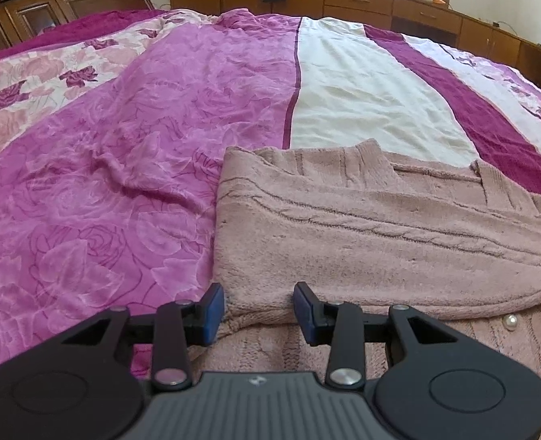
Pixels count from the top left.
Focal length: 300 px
From where the picture was taken, the surface at (369, 275) is about 185mm away.
From where the picture was taken, the surface at (420, 242) is about 211mm away.
From where the picture was taken, the surface at (13, 285) is about 166mm away.
From where the picture was taken, the surface at (263, 278) is about 176mm away.
From where the picture was taken, the surface at (244, 86) is about 453mm away.
